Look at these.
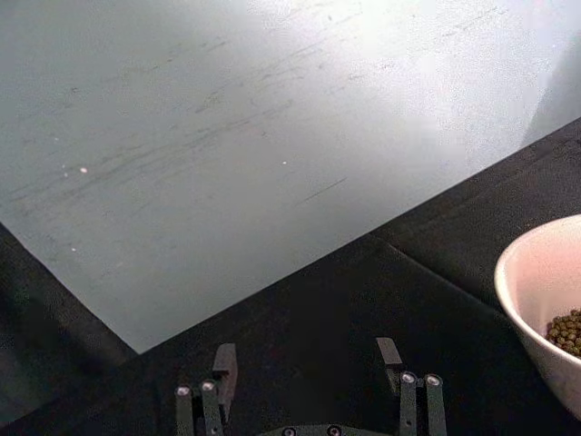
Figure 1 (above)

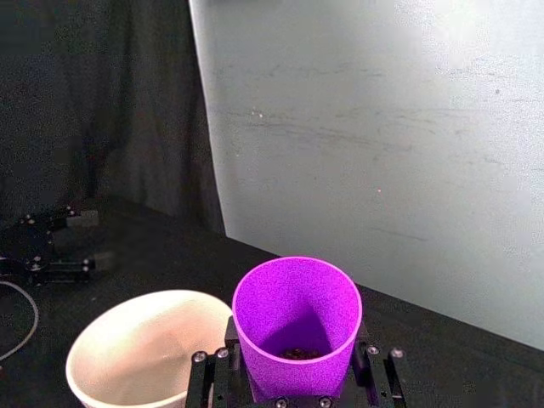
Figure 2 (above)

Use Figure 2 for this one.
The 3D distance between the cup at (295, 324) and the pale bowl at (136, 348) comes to 22 cm.
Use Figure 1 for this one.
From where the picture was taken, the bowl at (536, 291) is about 24 cm away.
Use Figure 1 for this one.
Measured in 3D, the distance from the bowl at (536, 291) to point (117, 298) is 67 cm.
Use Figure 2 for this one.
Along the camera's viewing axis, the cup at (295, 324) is 17 cm out.
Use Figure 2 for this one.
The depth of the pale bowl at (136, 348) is 32 cm.
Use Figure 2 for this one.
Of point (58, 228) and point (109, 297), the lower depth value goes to point (58, 228).
